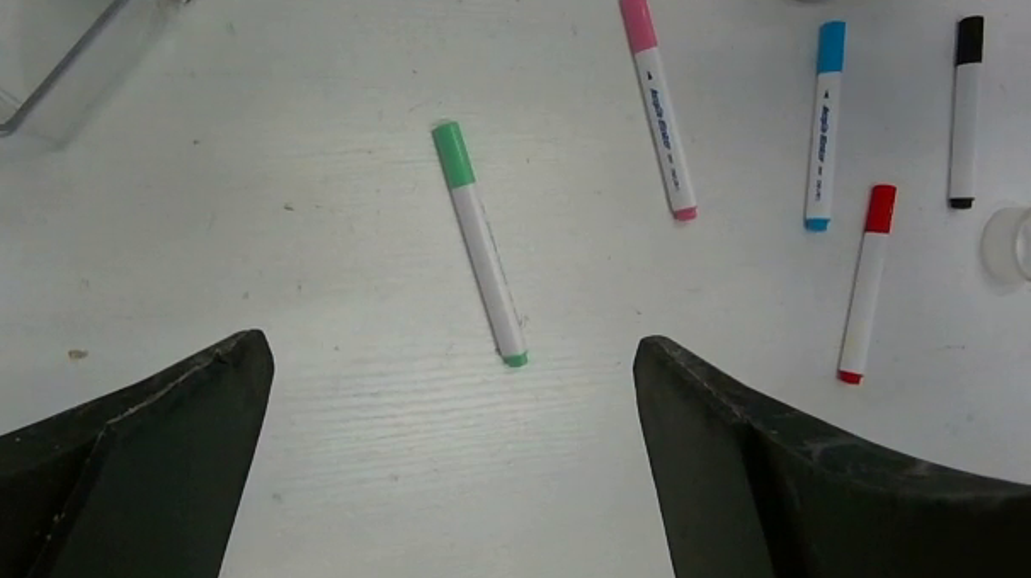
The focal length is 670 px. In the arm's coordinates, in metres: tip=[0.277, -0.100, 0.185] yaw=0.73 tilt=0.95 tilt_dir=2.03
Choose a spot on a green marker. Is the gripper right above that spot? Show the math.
Green marker: at (446, 135)
Where the gripper would land: (337, 316)
Offset right in the image ≈ 0.049 m
Offset up in the image ≈ 0.085 m
Image right, in the arm's axes = (cos(yaw), sin(yaw)) = (cos(0.73), sin(0.73)) = (0.745, 0.667)
Image up, in the arm's axes = (-sin(yaw), cos(yaw)) = (-0.667, 0.745)
Move = offset right · image right + offset up · image up = 0.049 · (0.745, 0.667) + 0.085 · (-0.667, 0.745) = (-0.020, 0.096) m
Target = tip + move = (0.277, -0.100) + (-0.020, 0.096) = (0.257, -0.004) m
Length of the move = √((-0.020)² + 0.096²) = 0.098 m
Lined up (within 0.02 m)? 0.098 ≥ 0.02, so no
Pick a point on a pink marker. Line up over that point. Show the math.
Pink marker: at (635, 7)
Where the gripper would land: (337, 316)
Offset right in the image ≈ 0.148 m
Offset up in the image ≈ 0.158 m
Image right, in the arm's axes = (cos(yaw), sin(yaw)) = (cos(0.73), sin(0.73)) = (0.745, 0.667)
Image up, in the arm's axes = (-sin(yaw), cos(yaw)) = (-0.667, 0.745)
Move = offset right · image right + offset up · image up = 0.148 · (0.745, 0.667) + 0.158 · (-0.667, 0.745) = (0.005, 0.216) m
Target = tip + move = (0.277, -0.100) + (0.005, 0.216) = (0.282, 0.116) m
Length of the move = √(0.005² + 0.216²) = 0.216 m
Lined up to begin with (within 0.02 m)? 0.216 ≥ 0.02, so no
